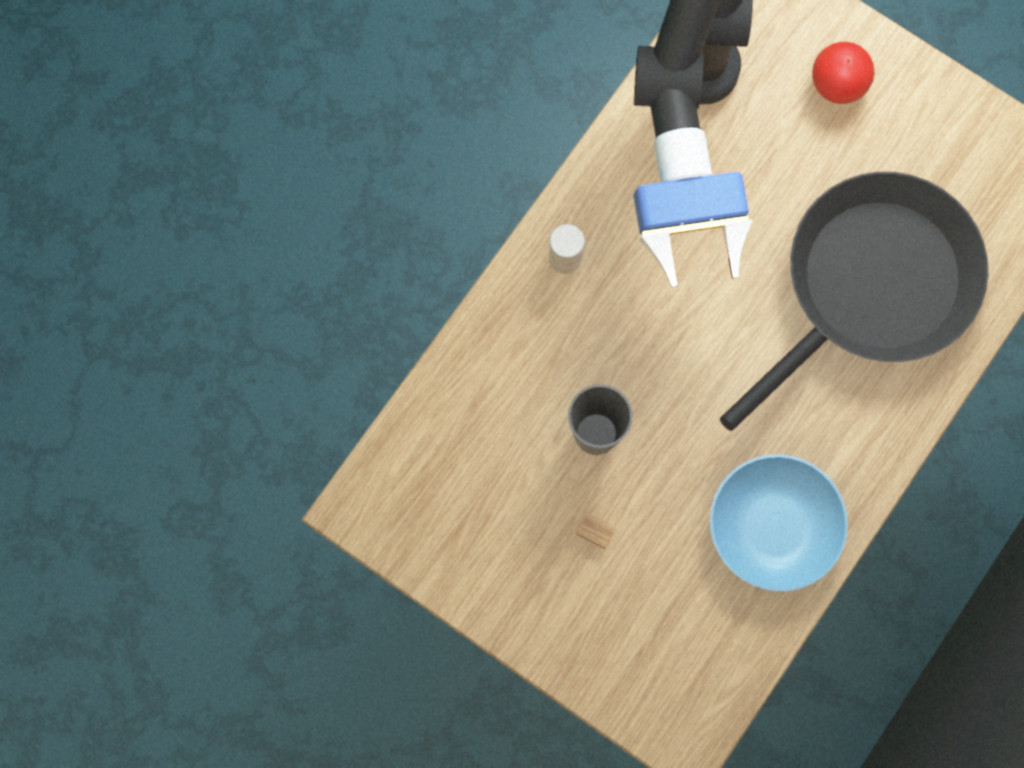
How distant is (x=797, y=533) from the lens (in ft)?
7.085

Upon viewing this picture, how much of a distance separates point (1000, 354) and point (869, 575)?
419mm

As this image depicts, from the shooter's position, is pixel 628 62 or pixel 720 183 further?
pixel 628 62

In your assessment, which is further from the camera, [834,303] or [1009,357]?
[1009,357]

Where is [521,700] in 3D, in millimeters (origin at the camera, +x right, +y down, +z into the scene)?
(15, 487, 2787)

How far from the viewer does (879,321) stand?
2.214 meters

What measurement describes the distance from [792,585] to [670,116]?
56.4 centimetres

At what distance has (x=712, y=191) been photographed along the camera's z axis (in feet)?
6.745

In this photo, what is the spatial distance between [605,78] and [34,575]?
4.010 ft

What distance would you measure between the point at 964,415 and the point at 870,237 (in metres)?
0.736

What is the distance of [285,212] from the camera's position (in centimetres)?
295.6

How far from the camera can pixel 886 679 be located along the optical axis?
109.88 inches

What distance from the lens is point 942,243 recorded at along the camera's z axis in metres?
2.235

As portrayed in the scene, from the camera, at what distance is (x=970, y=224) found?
7.221 feet

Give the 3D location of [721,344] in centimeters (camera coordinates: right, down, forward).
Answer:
(25.6, -4.8, 221.3)

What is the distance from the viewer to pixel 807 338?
2.167 meters

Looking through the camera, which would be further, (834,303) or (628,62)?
(628,62)
